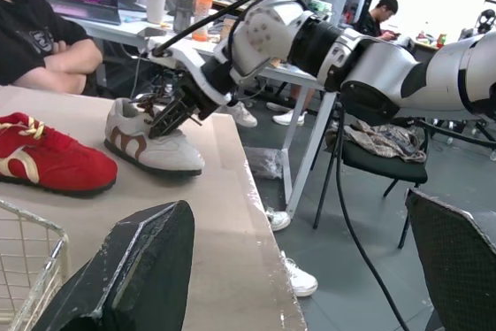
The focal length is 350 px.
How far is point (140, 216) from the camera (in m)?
0.079
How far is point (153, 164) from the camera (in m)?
0.411
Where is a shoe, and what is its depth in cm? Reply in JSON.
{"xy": [21, 150], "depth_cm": 34.7}
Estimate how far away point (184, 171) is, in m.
0.413
